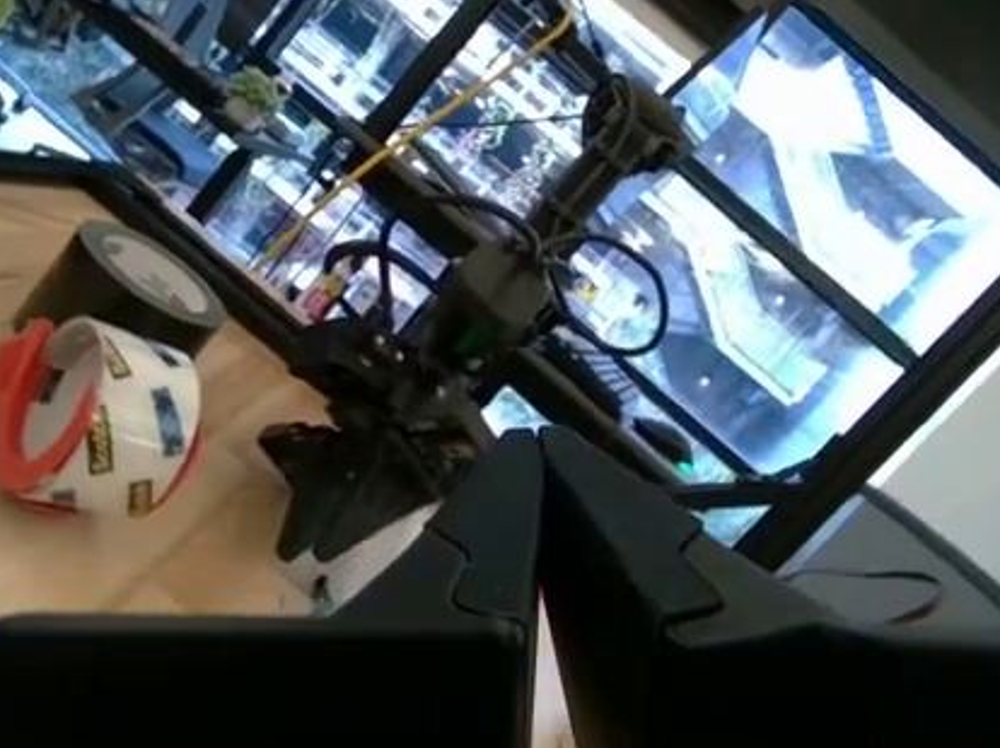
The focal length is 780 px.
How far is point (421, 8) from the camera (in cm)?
345.7
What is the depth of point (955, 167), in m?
3.457
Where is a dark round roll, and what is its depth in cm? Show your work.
Pixel: (114, 281)
Endpoints: (46, 272), (216, 298)
Span in the image = √((216 - 46)² + (298 - 272)²) = 172 px
Physical span ≈ 11.1 cm
Depth = focal length × physical span / span in the image = 780 × 11.1 / 172 = 50.3 cm
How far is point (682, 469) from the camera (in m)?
1.171
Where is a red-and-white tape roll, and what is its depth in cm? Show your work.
Pixel: (92, 389)
Endpoints: (92, 319), (92, 512)
Span in the image = 512 - 319 = 193 px
Physical span ≈ 8.8 cm
Depth = focal length × physical span / span in the image = 780 × 8.8 / 193 = 35.6 cm
